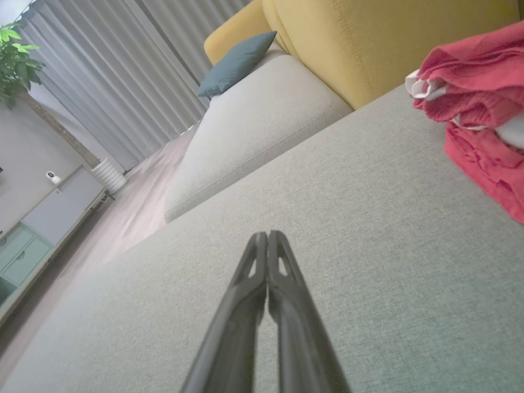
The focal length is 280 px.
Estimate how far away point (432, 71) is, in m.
0.20
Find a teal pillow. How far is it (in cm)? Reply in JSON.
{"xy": [245, 54], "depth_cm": 161.2}
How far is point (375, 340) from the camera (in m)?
0.18
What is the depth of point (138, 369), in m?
0.29
